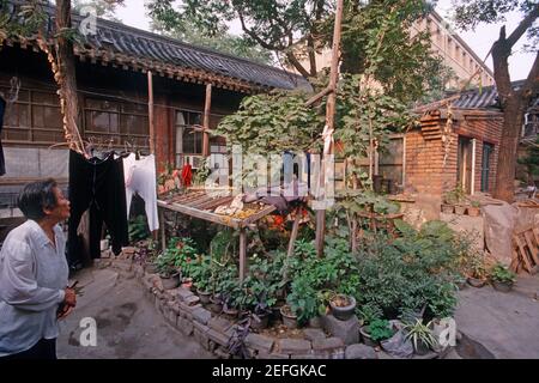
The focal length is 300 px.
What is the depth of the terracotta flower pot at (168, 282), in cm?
514.1
